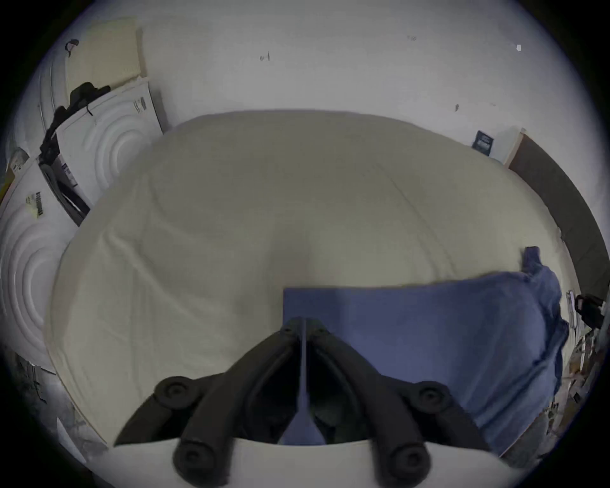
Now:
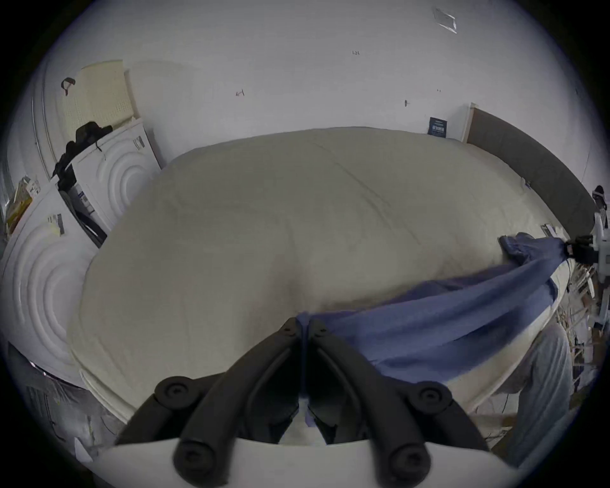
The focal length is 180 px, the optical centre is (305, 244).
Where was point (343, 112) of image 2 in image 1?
[385, 100]
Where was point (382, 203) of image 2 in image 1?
[441, 257]
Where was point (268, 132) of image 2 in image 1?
[292, 106]
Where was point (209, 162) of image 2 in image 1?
[211, 134]
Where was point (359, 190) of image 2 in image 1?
[412, 225]
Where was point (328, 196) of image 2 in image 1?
[367, 229]
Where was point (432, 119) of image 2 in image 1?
[479, 133]
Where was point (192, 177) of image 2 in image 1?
[184, 153]
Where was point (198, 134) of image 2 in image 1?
[210, 99]
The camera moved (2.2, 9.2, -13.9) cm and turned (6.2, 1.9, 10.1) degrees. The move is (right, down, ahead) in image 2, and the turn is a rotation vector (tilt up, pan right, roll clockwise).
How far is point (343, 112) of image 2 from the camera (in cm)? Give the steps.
Same point in image 1: (385, 100)
Lens distortion: too large to triangulate
Depth ≈ 83.4 cm
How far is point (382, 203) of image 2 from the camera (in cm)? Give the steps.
Same point in image 1: (441, 257)
Lens distortion: too large to triangulate
Depth ≈ 34.1 cm
